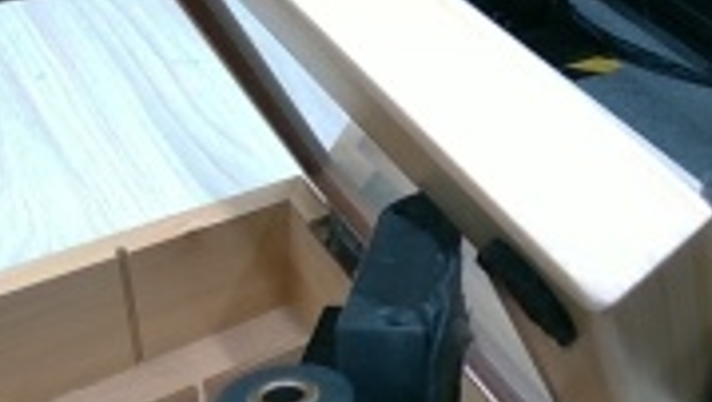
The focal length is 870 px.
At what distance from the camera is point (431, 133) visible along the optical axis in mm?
79

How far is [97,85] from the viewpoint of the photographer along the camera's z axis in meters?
0.539

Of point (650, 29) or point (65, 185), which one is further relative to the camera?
point (650, 29)

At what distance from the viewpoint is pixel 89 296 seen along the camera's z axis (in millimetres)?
340

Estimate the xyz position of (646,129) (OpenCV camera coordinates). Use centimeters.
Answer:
(55.7, -13.8, 159.7)

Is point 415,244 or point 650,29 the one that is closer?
point 415,244

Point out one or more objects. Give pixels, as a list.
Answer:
- lid [463, 97]

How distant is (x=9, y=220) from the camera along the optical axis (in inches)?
17.93

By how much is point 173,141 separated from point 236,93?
0.183 ft

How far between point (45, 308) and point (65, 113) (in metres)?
0.212

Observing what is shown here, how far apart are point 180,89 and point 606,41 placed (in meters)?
1.386

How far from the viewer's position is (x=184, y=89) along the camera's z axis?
539mm

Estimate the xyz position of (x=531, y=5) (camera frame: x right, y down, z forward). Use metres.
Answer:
(0.356, -0.396, 1.721)

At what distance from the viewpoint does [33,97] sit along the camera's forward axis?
0.528 m

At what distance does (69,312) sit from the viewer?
1.115 ft

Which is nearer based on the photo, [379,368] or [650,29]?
[379,368]

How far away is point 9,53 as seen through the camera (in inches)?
21.91
